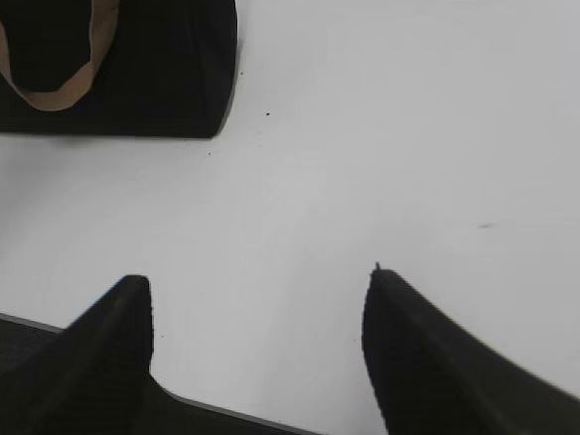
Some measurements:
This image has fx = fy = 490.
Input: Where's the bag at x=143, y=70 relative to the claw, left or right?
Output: Left
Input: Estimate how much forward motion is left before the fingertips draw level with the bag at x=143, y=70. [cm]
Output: 31.4 centimeters
